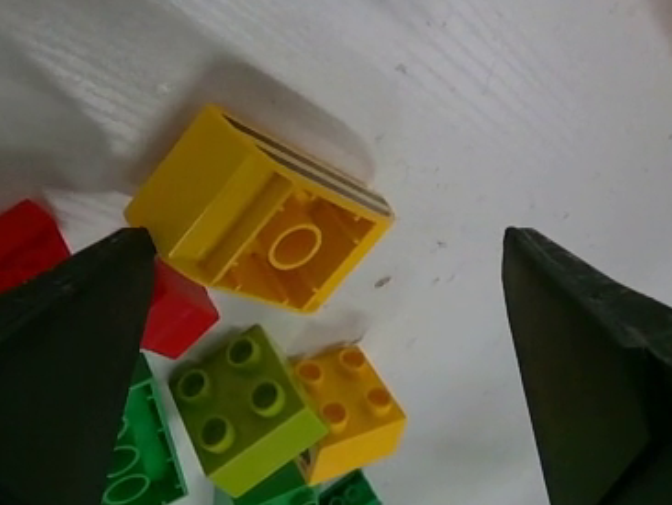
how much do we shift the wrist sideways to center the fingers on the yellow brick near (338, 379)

right by 0.002 m

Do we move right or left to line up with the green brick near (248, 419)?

left

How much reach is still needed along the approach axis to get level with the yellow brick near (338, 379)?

0.009 m

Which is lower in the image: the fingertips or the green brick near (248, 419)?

the green brick near (248, 419)

